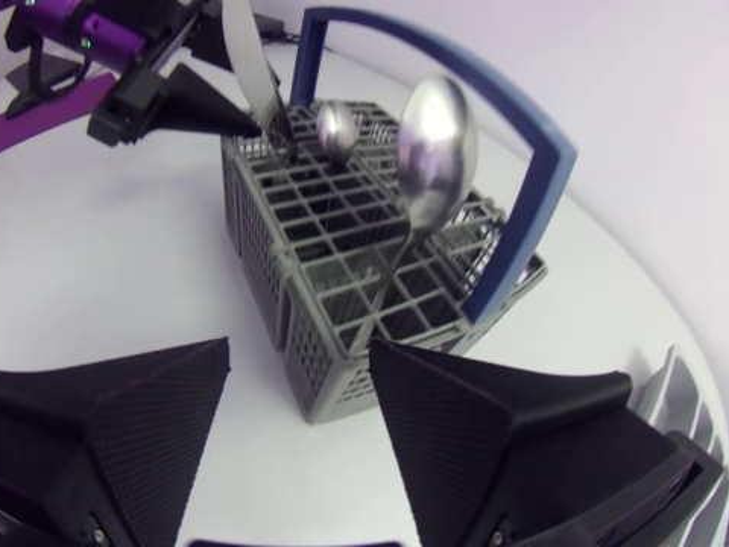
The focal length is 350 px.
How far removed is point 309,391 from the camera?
0.620 ft

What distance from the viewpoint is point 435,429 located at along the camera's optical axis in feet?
0.238

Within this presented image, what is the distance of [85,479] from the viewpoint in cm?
3.3

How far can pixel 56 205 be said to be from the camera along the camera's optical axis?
0.898 ft

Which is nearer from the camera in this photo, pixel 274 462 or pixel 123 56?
pixel 123 56

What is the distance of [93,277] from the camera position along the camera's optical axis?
0.783 feet

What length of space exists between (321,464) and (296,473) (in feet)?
0.057

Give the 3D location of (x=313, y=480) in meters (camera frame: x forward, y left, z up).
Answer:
(0.195, 0.027, -0.136)

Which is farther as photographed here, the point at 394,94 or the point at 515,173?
the point at 394,94

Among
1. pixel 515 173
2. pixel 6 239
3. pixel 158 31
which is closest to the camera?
pixel 158 31

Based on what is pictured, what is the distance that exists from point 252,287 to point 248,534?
7.26 inches

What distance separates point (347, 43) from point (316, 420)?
2.916 ft

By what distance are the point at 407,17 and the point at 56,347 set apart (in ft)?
2.734

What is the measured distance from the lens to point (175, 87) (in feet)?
0.496

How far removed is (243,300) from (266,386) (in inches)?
3.04

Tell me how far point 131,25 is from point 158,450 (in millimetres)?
216

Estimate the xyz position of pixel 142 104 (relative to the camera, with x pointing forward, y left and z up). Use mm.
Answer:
(136, 112, 89)

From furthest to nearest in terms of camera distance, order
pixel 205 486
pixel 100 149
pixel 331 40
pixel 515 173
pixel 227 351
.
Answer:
1. pixel 331 40
2. pixel 515 173
3. pixel 100 149
4. pixel 205 486
5. pixel 227 351

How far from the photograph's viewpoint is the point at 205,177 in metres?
0.356

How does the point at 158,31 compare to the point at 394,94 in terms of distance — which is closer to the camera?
the point at 158,31

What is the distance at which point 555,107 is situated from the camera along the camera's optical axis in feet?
1.655

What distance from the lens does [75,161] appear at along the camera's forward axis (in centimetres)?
32.5

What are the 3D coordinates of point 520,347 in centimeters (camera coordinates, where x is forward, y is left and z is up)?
(30.6, -15.2, -7.1)
